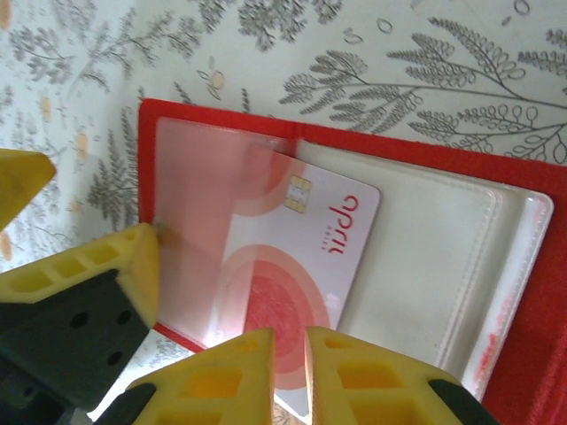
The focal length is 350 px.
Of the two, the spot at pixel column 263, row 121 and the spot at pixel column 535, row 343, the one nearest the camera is the spot at pixel column 535, row 343.
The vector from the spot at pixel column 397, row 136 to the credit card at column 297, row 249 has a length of 5 cm.
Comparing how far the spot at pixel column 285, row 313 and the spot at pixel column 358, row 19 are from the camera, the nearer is the spot at pixel column 358, row 19.
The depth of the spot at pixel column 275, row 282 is 13 cm.
